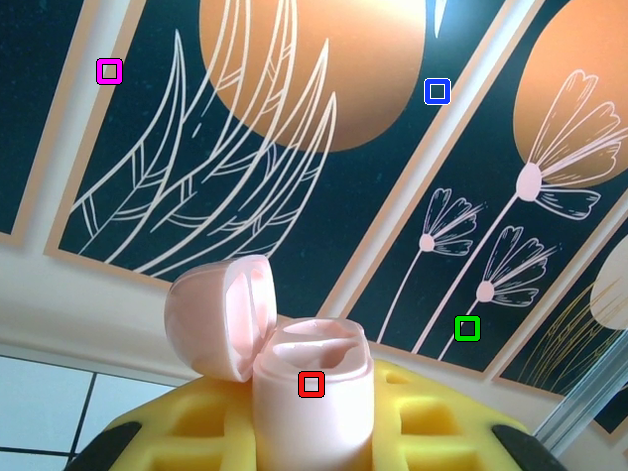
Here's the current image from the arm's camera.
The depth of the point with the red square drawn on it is 2.3 inches.
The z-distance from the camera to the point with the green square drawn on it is 24.2 inches.
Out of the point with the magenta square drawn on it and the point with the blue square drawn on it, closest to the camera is the point with the magenta square drawn on it.
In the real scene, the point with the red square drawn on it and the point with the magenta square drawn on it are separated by 14.9 inches, point to point.
